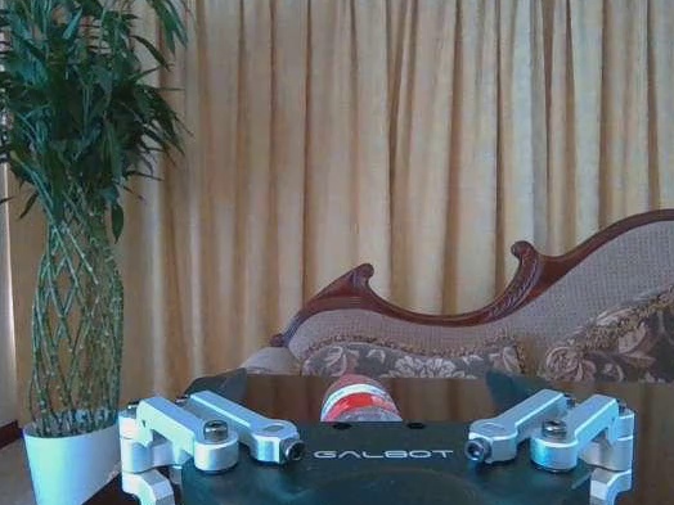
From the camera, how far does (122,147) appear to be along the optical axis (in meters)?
1.771

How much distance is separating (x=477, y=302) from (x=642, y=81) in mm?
1227

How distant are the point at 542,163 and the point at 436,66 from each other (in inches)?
25.64

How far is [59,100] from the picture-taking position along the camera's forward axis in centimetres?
165.3

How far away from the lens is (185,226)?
2.441m

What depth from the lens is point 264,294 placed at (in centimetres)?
242.9

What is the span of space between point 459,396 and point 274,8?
2277 millimetres

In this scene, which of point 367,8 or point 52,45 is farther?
point 367,8

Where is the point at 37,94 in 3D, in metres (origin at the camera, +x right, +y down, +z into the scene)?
(-0.960, -0.508, 1.633)

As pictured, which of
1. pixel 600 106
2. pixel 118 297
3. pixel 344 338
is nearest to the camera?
pixel 344 338

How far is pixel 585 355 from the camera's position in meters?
1.468

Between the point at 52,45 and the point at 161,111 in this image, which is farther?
the point at 161,111

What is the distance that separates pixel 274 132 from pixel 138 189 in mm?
714

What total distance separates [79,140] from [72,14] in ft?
1.578

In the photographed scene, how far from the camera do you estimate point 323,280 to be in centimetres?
237.5

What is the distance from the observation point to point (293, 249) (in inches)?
94.10

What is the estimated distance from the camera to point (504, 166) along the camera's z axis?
7.451 ft

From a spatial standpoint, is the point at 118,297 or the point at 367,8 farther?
the point at 367,8

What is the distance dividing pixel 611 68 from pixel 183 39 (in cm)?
185.1

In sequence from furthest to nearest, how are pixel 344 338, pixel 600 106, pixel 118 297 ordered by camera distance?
pixel 600 106 > pixel 118 297 > pixel 344 338

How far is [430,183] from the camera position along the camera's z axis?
2323mm

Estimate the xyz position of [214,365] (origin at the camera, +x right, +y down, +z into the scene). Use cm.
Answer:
(-58.0, 53.7, 238.9)

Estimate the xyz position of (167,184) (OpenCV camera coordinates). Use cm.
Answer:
(-81.3, -32.7, 244.8)
